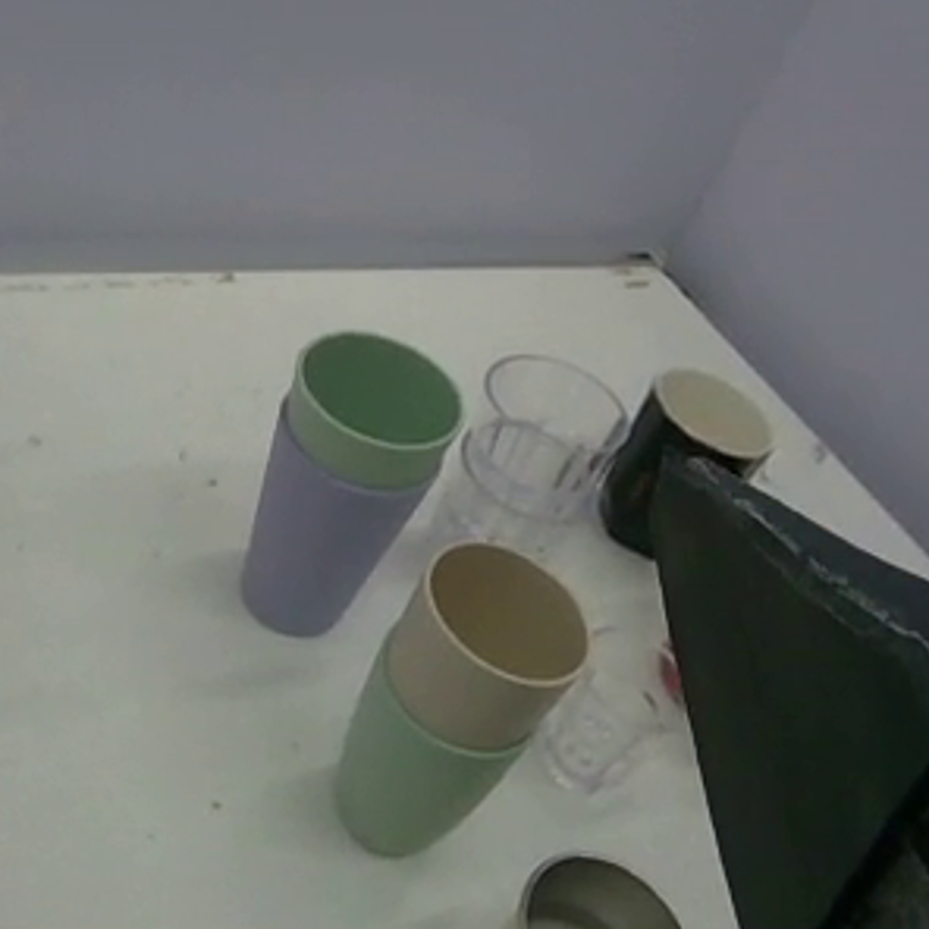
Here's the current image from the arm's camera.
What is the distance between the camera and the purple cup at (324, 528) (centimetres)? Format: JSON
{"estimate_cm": 60.4}
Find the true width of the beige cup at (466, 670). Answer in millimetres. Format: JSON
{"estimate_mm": 72}
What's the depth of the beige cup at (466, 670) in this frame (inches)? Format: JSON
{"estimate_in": 19.4}
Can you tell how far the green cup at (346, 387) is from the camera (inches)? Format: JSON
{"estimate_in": 25.2}
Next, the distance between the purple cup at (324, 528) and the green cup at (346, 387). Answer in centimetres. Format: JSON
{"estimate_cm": 7.8}
